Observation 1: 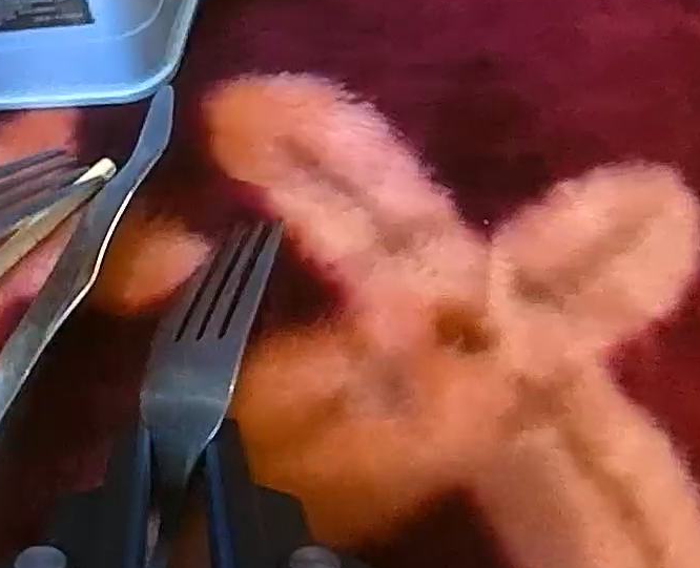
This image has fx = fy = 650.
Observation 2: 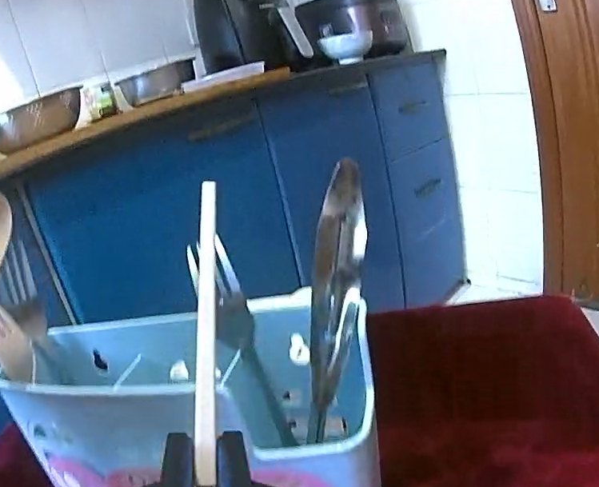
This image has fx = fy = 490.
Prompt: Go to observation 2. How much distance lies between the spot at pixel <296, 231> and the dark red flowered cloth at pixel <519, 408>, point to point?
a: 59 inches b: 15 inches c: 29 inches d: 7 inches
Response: c

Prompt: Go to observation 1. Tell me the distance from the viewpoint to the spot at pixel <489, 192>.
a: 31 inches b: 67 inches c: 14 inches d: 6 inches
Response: d

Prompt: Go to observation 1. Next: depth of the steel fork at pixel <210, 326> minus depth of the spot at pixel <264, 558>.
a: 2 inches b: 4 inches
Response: a

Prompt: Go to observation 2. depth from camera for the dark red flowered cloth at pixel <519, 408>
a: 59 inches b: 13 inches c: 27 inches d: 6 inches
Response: b

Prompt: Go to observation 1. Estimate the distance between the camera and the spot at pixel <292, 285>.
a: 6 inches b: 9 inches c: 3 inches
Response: a

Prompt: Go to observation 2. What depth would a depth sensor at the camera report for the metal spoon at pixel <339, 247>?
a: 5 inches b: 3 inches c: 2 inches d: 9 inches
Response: d

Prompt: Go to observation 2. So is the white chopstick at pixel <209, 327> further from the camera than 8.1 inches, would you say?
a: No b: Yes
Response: a

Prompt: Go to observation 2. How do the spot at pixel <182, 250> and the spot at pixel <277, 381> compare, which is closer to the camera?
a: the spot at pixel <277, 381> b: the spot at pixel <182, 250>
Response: a

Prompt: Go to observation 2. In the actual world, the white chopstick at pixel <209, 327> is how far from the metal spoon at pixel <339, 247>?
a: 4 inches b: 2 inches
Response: a

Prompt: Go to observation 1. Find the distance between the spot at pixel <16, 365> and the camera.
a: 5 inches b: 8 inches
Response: a

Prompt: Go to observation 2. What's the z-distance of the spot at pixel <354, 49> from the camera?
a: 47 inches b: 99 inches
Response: a

